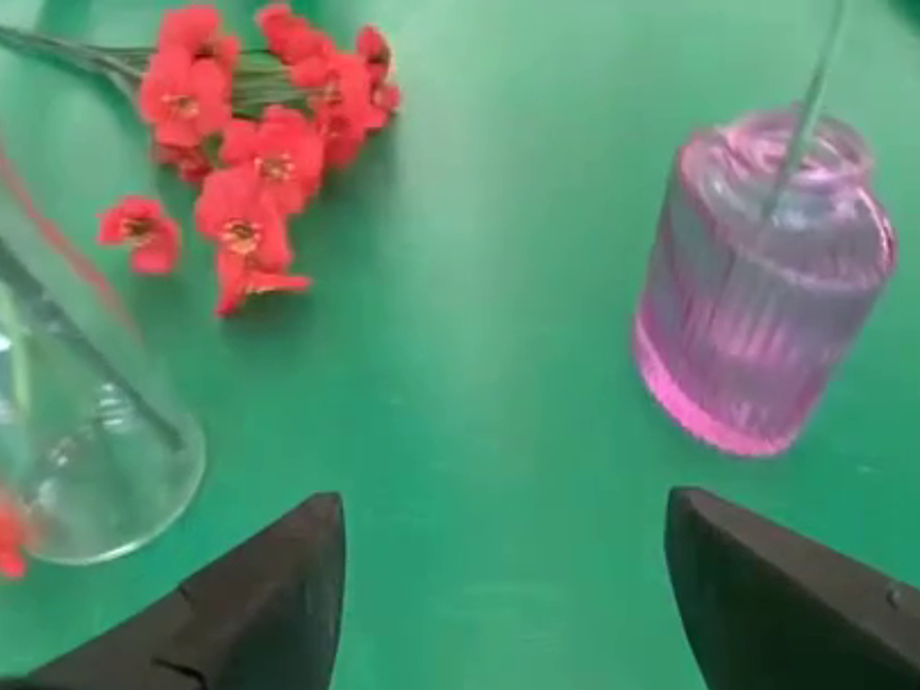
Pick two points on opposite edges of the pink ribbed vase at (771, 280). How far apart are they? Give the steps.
Actual size ≈ 5.7 cm
Edges: (653, 251), (871, 306)
Size in pixels = √((871 − 653)² + (306 − 251)²) = 225 px
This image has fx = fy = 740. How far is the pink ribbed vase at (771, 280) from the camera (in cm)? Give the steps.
Distance = focal length × actual size / size in pixels = 740 × 5.7 / 225 = 18.7 cm
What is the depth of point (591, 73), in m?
0.367
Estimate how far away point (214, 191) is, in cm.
25.2
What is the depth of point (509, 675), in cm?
18.0
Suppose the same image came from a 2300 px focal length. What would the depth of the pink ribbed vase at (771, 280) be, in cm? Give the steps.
Distance = focal length × actual size / size in pixels = 2300 × 5.7 / 225 = 58.3 cm
